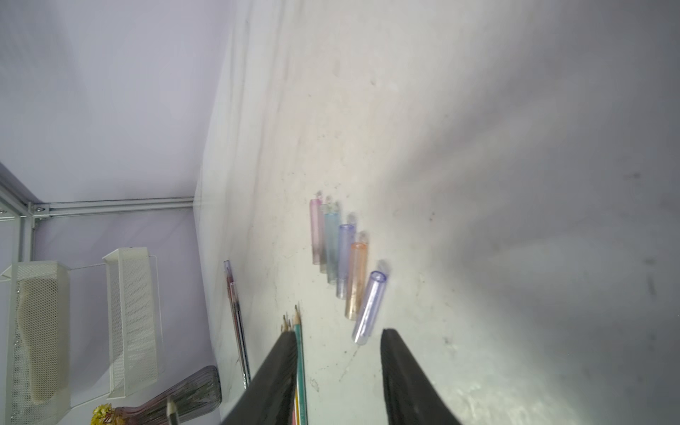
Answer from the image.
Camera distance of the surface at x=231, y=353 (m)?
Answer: 0.506 m.
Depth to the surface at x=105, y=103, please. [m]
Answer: 0.444 m.
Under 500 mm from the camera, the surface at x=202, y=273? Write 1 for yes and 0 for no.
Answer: 0
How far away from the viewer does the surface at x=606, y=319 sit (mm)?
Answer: 71 mm.
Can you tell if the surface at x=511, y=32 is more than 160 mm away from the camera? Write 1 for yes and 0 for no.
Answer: 0
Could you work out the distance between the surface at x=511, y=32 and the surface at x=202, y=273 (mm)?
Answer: 896 mm.
